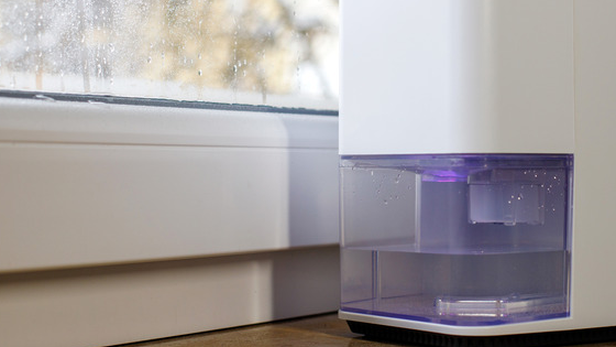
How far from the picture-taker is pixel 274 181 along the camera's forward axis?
0.68 meters

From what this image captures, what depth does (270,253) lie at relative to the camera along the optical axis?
692 millimetres

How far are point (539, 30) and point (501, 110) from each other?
64 mm

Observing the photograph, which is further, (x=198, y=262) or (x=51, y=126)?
(x=198, y=262)

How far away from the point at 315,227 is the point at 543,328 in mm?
225

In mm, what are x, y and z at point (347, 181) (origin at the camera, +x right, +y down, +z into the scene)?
(29, 6, 629)

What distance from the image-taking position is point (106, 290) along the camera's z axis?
578 millimetres

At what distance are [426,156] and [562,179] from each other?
3.8 inches

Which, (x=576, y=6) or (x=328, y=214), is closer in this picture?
(x=576, y=6)

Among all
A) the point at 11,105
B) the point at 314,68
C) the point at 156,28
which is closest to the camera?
the point at 11,105

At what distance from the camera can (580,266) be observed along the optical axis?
57 centimetres

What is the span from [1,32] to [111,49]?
0.09 meters

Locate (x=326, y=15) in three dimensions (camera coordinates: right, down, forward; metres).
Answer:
(0.02, -0.15, 0.79)

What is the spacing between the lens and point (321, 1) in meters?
0.78

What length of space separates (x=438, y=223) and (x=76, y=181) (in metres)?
0.24

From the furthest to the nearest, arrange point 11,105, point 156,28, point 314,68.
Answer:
point 314,68 → point 156,28 → point 11,105

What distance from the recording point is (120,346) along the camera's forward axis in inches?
23.1

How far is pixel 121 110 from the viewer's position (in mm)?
586

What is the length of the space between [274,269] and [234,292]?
5cm

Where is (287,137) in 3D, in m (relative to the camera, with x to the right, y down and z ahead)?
(-0.02, -0.03, 0.69)

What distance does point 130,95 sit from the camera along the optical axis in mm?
613

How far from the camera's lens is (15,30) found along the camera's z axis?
0.54m
